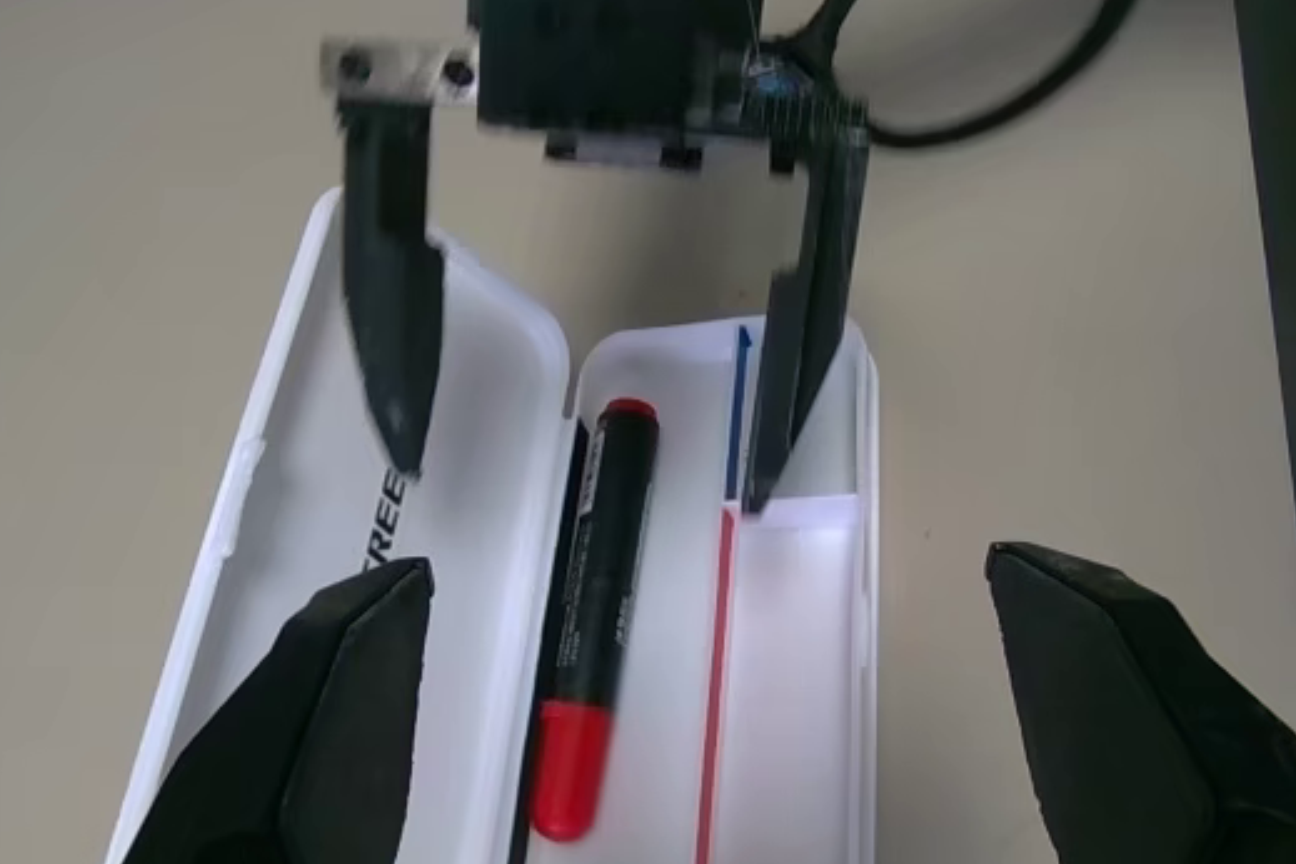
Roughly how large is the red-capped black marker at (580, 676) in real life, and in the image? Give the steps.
Actual size ≈ 12.4 cm
Edges: (553, 839), (627, 401)
Size in the image = √((627 - 553)² + (839 - 401)²) = 444 px
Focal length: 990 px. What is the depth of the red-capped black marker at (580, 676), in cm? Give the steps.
Depth = focal length × actual size / size in the image = 990 × 12.4 / 444 = 27.6 cm
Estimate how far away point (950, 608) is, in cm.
24.9
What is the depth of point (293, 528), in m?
0.223
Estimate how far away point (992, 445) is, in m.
0.265
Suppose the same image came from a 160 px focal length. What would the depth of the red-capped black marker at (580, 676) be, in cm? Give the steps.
Depth = focal length × actual size / size in the image = 160 × 12.4 / 444 = 4.5 cm
